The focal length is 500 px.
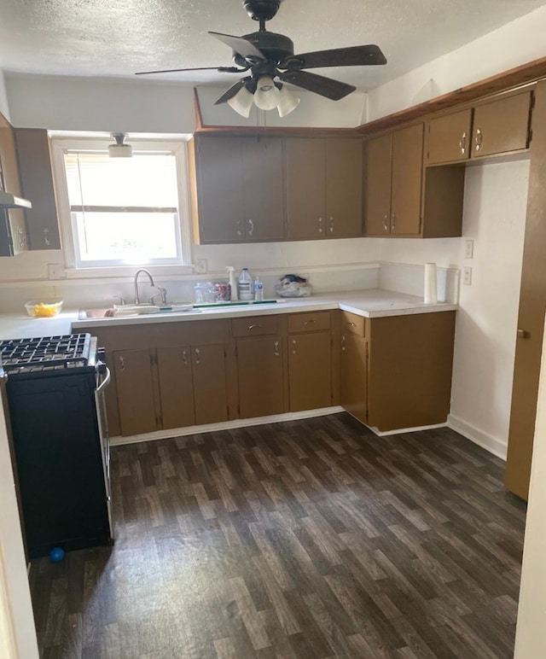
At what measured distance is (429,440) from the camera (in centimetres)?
350

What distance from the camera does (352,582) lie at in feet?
7.09

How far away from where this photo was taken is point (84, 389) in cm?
230

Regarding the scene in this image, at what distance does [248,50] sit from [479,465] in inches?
105

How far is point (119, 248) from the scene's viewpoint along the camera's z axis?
394 centimetres

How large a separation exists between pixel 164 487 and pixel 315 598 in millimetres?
1231

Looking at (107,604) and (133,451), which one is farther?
(133,451)

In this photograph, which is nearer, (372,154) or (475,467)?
(475,467)

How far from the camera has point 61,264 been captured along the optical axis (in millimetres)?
3764

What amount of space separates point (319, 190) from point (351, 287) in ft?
3.03

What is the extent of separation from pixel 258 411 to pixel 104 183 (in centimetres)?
210

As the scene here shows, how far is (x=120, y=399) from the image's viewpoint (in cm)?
345

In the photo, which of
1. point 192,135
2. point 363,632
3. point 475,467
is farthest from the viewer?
point 192,135

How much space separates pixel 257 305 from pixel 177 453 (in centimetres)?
122

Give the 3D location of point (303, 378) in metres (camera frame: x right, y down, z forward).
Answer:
(0.23, 0.37, 3.82)

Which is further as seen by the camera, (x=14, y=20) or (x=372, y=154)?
(x=372, y=154)

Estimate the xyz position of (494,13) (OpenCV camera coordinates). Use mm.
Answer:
(1131, -1615, 2557)

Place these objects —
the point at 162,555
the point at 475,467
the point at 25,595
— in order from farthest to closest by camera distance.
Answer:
the point at 475,467 > the point at 162,555 > the point at 25,595

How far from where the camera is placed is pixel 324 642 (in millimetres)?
1865

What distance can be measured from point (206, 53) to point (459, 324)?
240 centimetres

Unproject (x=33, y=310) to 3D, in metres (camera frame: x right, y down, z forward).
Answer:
(-1.67, -0.13, 3.48)

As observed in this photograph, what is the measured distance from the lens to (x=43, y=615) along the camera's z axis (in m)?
2.01

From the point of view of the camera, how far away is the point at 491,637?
1.86 m
